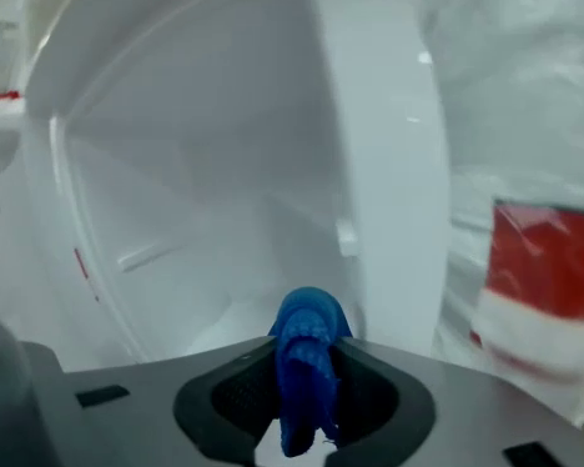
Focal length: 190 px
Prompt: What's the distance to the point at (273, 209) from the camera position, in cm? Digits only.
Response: 24.7

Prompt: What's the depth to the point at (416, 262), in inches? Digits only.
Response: 2.5

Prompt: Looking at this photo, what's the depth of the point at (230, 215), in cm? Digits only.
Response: 26.5

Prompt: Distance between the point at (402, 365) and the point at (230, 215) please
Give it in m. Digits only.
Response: 0.257

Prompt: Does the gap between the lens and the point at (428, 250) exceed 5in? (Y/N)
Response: N

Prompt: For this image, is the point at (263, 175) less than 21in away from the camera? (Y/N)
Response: Y

